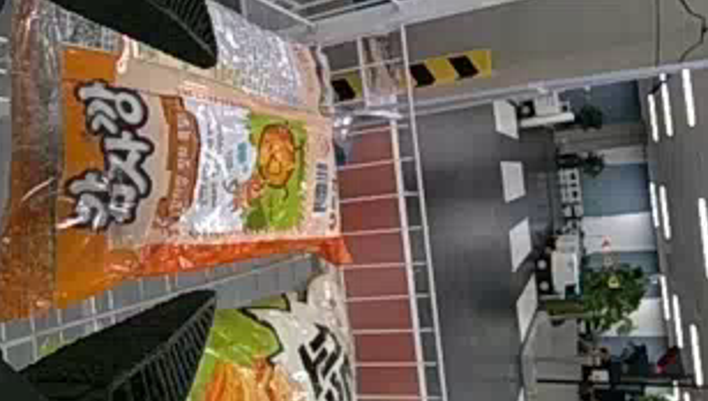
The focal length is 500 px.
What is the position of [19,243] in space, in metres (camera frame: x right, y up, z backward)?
(-0.126, -0.016, -0.203)

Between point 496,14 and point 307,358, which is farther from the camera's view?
point 496,14

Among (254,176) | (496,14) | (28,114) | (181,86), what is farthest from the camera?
(496,14)

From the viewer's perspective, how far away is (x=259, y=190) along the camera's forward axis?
28.2 centimetres

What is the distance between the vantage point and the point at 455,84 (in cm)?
205.3

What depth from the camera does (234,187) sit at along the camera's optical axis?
10.48 inches

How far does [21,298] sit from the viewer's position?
0.671 ft

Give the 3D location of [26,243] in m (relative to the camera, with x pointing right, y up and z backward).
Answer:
(-0.124, -0.016, -0.204)

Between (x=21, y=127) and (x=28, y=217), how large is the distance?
0.114ft

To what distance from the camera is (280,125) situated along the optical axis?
0.30 meters

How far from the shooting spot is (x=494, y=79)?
197.8 cm

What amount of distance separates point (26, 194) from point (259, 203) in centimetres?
10.8

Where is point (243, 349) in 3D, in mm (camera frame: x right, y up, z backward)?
(-58, -79, -276)

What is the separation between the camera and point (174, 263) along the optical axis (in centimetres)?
24.8

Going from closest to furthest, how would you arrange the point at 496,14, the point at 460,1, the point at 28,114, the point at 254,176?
the point at 28,114 → the point at 254,176 → the point at 460,1 → the point at 496,14

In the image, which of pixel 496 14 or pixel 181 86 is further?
pixel 496 14

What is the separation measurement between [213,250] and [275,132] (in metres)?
0.07

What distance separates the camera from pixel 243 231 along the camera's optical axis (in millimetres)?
277

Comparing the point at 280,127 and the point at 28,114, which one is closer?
the point at 28,114

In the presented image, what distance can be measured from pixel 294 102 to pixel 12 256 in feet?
0.53

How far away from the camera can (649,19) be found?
169.4 cm

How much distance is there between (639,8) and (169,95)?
77.70 inches

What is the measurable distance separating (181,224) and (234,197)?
32 millimetres
